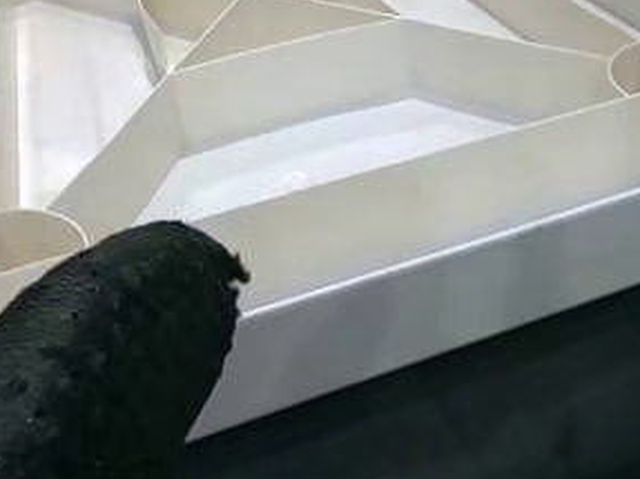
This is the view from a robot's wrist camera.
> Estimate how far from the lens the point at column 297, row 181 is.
35.3 cm
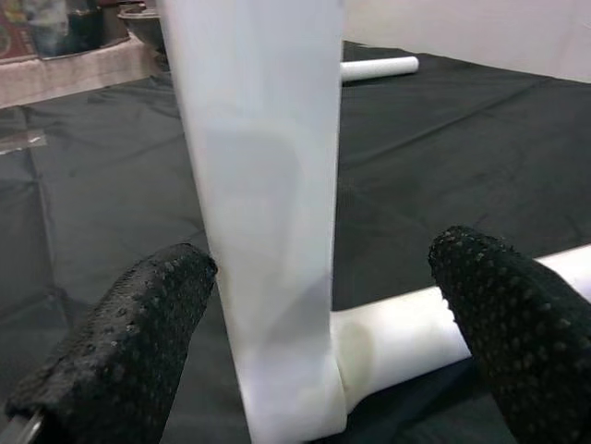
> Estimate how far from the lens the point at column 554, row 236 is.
26.8 cm
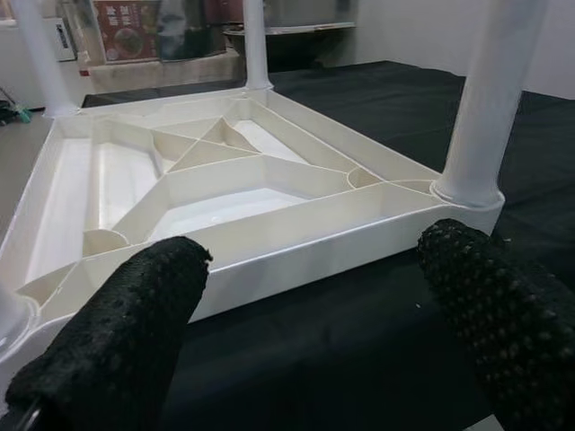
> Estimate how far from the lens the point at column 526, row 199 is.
35.2 cm
